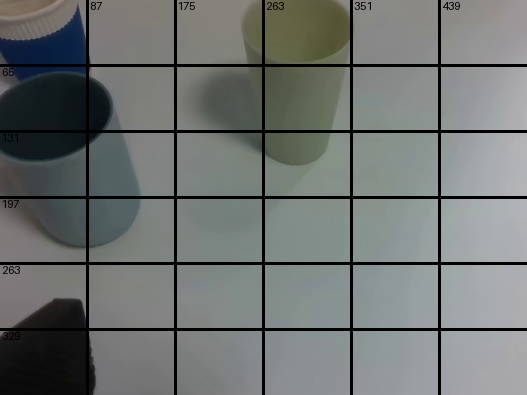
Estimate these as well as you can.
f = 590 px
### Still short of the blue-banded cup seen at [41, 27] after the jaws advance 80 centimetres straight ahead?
nope

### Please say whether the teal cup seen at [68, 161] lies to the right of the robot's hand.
nope

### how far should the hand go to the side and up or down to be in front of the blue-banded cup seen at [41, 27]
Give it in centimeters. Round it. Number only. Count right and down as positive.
(-19, -3)

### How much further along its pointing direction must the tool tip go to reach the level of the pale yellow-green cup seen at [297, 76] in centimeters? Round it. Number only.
26

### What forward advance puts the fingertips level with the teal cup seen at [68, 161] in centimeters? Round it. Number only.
20

